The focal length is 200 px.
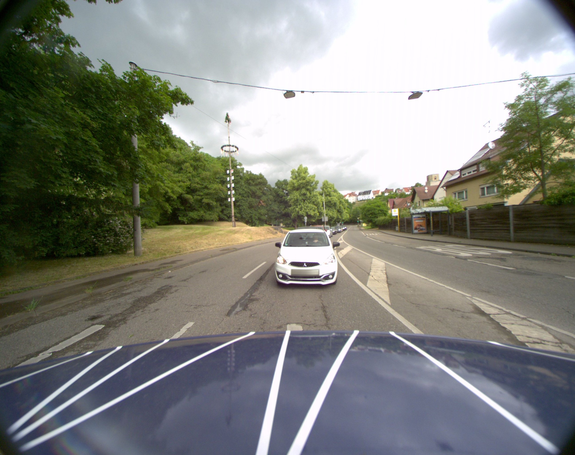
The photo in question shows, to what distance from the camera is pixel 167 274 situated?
7.52m

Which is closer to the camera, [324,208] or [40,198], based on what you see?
[40,198]

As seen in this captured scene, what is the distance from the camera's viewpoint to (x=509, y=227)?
1151 centimetres

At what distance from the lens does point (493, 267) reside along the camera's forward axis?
288 inches

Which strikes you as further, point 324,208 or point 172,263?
point 324,208

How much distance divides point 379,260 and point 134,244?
11.8m

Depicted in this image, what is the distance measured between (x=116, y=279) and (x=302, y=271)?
6647mm

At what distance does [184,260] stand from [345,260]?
8.28 m

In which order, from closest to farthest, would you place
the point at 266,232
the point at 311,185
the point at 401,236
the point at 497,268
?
1. the point at 497,268
2. the point at 401,236
3. the point at 266,232
4. the point at 311,185

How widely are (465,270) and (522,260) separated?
310 cm

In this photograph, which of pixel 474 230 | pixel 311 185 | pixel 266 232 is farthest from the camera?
pixel 311 185

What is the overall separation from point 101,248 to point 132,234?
1480 millimetres

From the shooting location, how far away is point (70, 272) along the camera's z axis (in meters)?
7.58

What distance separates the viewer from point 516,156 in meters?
10.9

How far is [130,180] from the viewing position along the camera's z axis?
8.29 meters

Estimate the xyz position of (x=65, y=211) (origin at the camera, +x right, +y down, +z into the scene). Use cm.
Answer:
(-717, -59, 650)

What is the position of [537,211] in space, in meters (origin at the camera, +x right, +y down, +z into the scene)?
(12.46, -0.90, 10.09)

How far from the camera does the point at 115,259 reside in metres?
9.89

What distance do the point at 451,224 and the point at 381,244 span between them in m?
6.90

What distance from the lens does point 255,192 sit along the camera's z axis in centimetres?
6759

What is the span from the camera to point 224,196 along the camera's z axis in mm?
44362

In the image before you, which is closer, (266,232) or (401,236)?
(401,236)

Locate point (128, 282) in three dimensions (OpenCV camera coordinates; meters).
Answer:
(-4.80, 1.58, 6.05)
